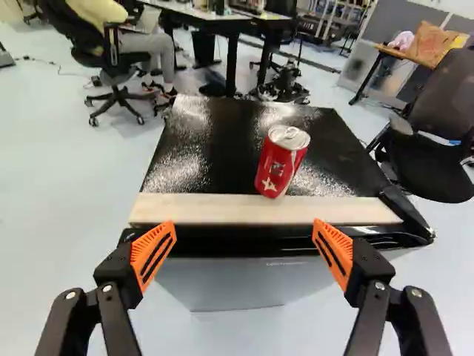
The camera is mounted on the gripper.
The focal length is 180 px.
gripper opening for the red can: 0.05 metres
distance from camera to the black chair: 1.00 metres
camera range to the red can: 0.23 metres
